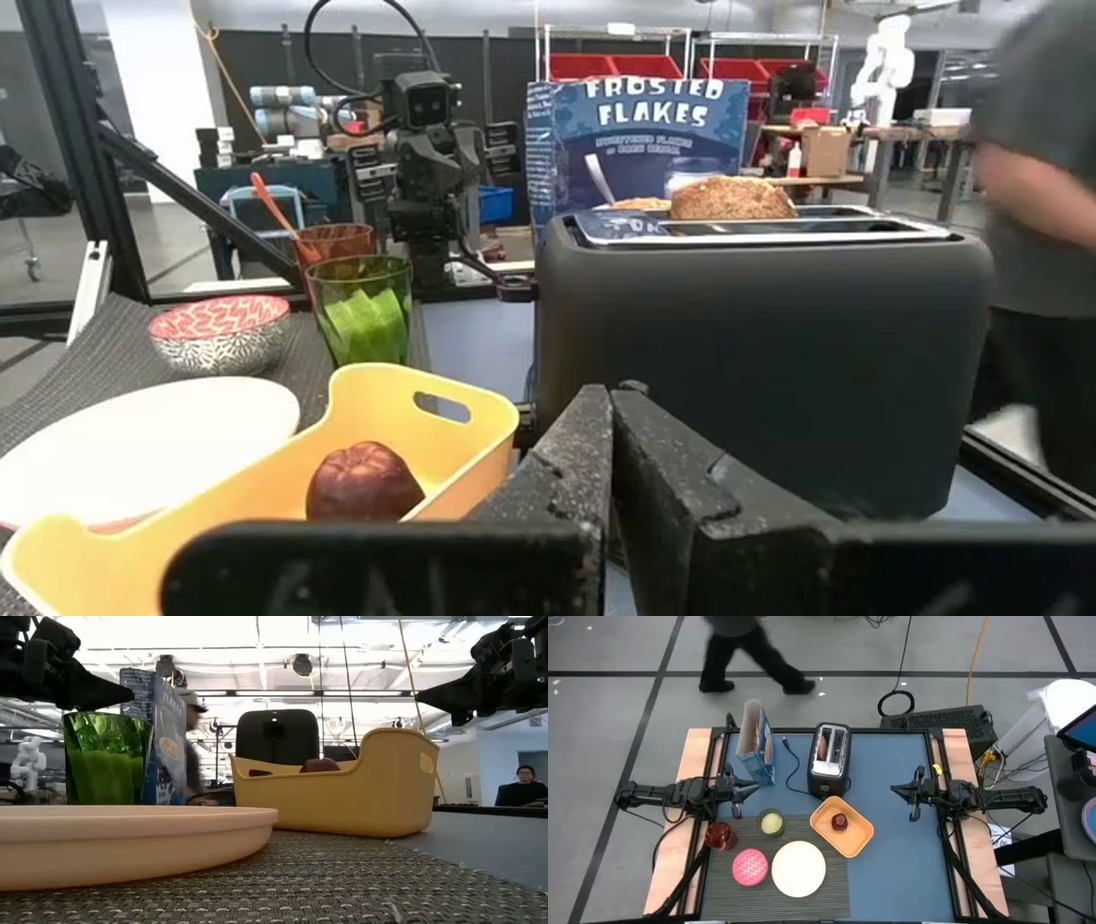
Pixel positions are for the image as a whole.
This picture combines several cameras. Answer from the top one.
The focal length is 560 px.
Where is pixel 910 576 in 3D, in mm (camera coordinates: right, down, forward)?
(23, 17, 34)

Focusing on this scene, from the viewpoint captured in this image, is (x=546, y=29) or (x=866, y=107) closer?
(x=866, y=107)

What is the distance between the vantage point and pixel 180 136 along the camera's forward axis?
429.8 centimetres

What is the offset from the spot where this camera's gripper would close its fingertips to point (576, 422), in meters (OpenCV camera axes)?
(-0.006, -0.002, -0.024)

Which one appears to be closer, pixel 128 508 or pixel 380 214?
pixel 128 508

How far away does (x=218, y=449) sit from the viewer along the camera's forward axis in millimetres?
400

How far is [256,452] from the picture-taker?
15.70 inches

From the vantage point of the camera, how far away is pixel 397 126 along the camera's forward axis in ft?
1.907

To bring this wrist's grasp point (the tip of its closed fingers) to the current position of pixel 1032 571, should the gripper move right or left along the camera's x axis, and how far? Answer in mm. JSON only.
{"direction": "right", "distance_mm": 20}

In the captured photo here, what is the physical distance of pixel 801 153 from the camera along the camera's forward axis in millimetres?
3321

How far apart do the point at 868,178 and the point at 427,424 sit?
367.4cm

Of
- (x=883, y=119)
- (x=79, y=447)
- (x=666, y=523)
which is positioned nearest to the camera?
(x=666, y=523)

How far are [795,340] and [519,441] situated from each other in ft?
0.627

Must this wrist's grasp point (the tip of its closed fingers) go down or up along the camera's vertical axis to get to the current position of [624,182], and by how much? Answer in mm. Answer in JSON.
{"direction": "up", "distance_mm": 147}

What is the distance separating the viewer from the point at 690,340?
26.0 centimetres

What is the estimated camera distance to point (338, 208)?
269.6cm

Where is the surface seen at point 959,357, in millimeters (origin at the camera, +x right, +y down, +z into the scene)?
(207, 23, 276)

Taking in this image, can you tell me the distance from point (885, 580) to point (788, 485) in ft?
0.957

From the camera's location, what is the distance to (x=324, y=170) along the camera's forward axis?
103.41 inches

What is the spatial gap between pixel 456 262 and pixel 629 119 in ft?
1.131

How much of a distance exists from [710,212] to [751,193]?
0.109 feet

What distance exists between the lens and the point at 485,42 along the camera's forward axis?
14.126 feet

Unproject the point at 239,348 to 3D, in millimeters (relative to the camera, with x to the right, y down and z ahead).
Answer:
(-280, 32, 494)

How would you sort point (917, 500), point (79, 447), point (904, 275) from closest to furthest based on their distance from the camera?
1. point (904, 275)
2. point (917, 500)
3. point (79, 447)

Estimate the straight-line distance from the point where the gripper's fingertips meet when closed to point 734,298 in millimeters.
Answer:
170

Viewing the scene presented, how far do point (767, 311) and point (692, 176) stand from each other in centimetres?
29.8

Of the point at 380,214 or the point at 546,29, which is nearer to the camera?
the point at 380,214
